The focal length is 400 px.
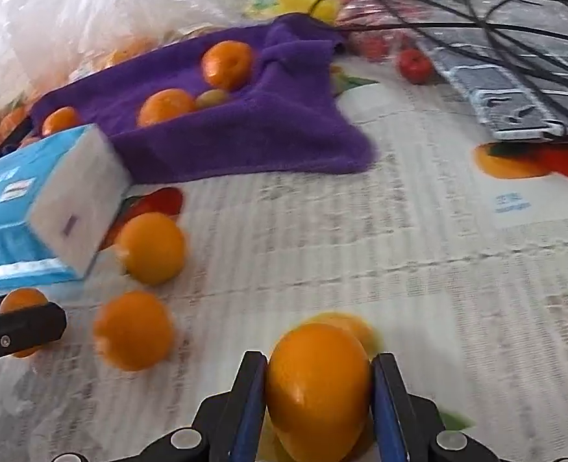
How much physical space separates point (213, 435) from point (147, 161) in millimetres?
204

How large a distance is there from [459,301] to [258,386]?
0.085 meters

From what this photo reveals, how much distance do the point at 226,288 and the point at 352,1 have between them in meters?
0.303

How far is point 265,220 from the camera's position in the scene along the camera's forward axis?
0.200 m

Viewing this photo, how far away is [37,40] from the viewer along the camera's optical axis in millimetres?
376

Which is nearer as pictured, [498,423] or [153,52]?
[498,423]

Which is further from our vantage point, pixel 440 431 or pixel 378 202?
pixel 378 202

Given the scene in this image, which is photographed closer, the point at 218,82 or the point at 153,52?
the point at 218,82

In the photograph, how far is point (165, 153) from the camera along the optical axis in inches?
9.45

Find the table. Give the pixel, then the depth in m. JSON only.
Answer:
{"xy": [539, 276], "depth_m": 0.135}

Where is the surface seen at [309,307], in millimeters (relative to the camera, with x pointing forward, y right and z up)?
(157, 10, -30)

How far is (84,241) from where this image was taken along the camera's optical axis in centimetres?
21.0

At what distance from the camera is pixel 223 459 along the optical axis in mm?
69

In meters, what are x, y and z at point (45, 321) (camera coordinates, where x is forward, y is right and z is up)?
(0.162, -0.114, -0.040)

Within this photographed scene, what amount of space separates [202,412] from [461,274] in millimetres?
111

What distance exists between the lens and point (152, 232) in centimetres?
17.5

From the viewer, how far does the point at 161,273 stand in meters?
0.176

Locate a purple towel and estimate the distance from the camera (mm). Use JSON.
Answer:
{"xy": [246, 127], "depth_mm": 221}

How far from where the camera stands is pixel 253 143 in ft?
0.737
